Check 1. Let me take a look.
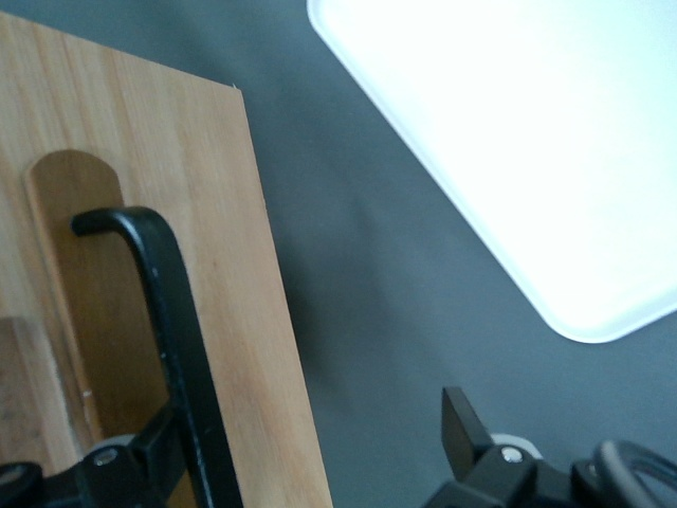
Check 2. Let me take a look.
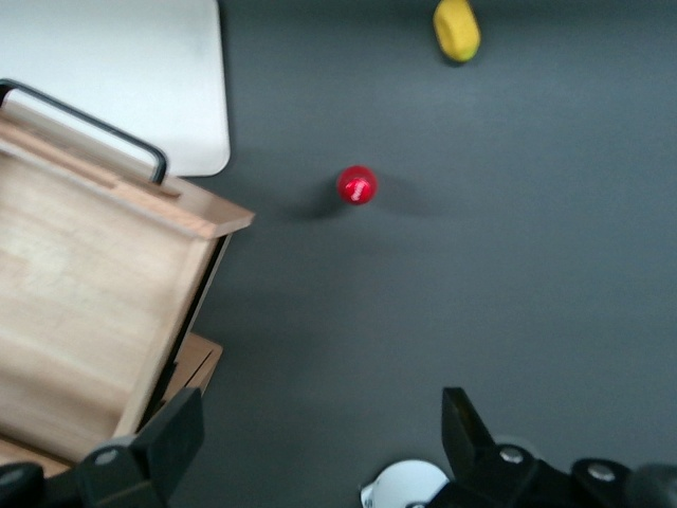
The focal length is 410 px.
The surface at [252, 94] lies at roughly 61.5 cm from the camera.
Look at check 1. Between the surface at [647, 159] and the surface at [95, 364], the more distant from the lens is the surface at [647, 159].
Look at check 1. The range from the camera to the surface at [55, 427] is 12.8 cm.
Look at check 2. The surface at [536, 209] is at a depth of 65.5 cm.
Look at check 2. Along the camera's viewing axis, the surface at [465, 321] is 69.1 cm out.
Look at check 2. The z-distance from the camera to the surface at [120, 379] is 40.1 cm.
